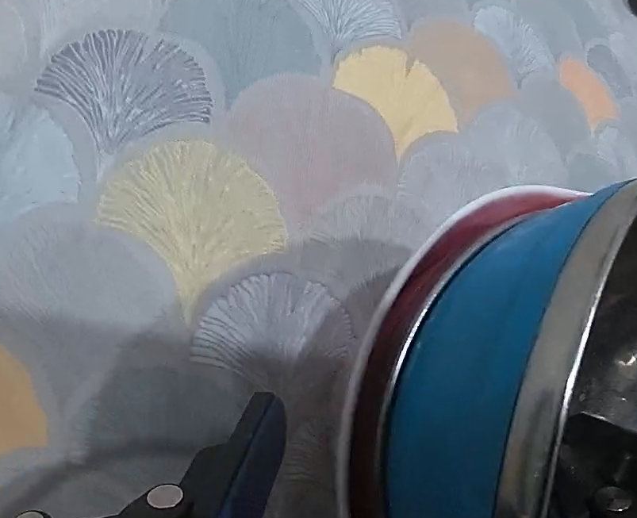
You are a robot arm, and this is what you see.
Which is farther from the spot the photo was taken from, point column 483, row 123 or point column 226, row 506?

Point column 483, row 123.

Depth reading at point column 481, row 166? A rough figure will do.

Roughly 19 centimeters.

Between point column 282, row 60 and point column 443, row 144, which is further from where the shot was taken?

Point column 443, row 144.

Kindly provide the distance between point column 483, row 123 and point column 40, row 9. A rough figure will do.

Roughly 18 centimeters.

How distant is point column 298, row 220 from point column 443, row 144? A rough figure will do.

Roughly 7 centimeters.

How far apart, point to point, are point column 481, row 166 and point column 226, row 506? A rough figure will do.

Roughly 16 centimeters.

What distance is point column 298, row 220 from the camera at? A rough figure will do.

Roughly 15 centimeters.

